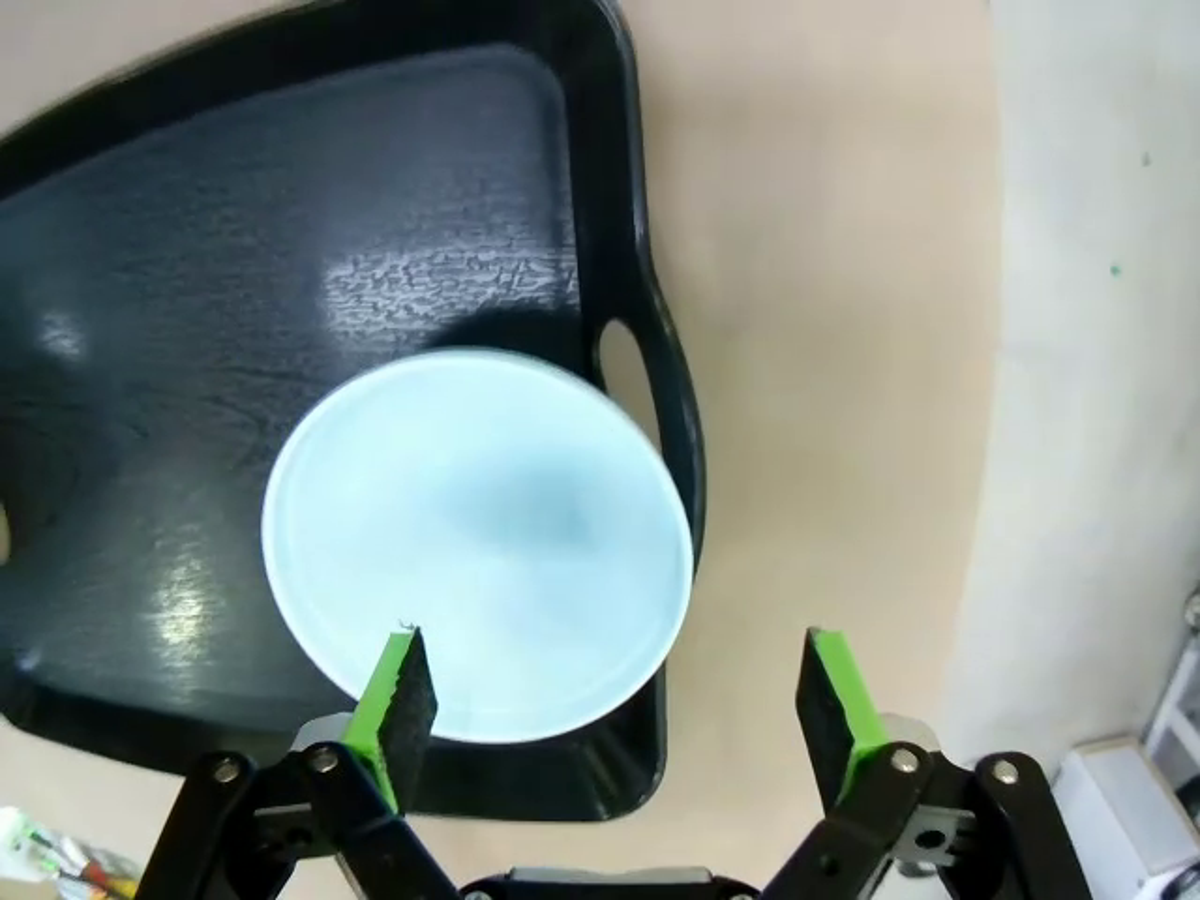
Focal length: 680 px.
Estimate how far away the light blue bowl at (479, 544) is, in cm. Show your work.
Real size ≈ 10.9 cm
Opposite edges: (282, 451), (676, 636)
Size in pixels = √((676 - 282)² + (636 - 451)²) = 435 px
Depth = focal length · real size / size in pixels = 680 · 10.9 / 435 = 17.0 cm
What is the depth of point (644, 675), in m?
0.174
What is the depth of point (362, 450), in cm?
15.8
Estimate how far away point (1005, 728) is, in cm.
139.9
